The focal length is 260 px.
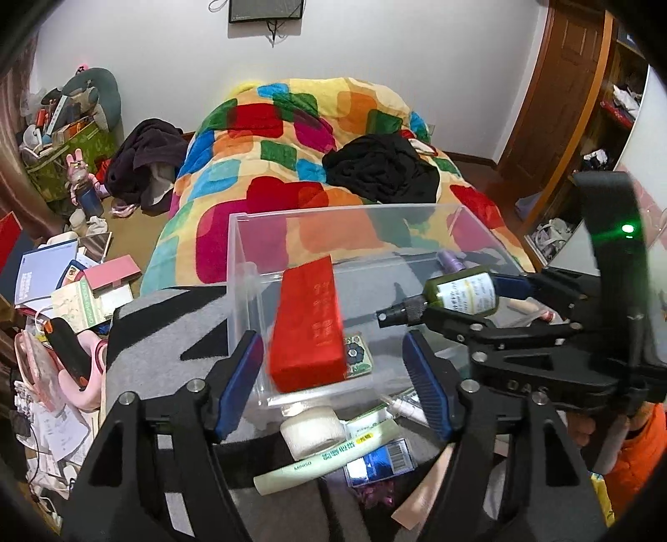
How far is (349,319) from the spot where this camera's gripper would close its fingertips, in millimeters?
108

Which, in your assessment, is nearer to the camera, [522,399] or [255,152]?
[522,399]

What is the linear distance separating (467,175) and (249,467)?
2.275 meters

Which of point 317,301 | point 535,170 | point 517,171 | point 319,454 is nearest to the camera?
point 319,454

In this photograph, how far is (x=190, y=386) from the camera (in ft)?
0.228

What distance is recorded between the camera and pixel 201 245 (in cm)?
36.0

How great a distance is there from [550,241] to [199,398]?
168.9 centimetres

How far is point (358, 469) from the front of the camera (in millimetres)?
138

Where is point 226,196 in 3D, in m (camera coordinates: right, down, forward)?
(-0.202, -0.135, 0.437)

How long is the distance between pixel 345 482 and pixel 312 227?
0.219 metres

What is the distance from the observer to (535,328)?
10.4 centimetres

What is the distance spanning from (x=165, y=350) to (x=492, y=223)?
29.06 inches

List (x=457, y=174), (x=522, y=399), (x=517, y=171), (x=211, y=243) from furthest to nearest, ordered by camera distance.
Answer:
(x=517, y=171), (x=457, y=174), (x=211, y=243), (x=522, y=399)

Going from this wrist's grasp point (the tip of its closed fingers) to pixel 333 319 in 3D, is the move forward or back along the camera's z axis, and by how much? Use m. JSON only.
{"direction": "forward", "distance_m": 0.063}

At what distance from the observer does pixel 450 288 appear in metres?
0.168

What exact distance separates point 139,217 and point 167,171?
17.7 centimetres

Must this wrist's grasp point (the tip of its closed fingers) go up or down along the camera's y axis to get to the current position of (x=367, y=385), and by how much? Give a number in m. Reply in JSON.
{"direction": "down", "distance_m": 0.027}

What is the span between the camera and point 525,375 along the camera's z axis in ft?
0.272

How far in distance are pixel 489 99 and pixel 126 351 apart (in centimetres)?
249.3

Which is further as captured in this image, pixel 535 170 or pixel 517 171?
pixel 517 171

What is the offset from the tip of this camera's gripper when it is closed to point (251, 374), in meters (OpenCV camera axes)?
(-0.034, 0.009, -0.035)

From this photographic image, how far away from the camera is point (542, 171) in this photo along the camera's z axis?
4.711 ft

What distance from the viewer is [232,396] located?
0.242ft

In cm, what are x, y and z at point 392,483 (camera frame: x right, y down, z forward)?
(4.3, 15.5, 13.4)

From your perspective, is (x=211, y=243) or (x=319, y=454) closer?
(x=319, y=454)

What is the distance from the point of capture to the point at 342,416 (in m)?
0.172

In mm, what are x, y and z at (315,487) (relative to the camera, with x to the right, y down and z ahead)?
(-13, 153, 131)
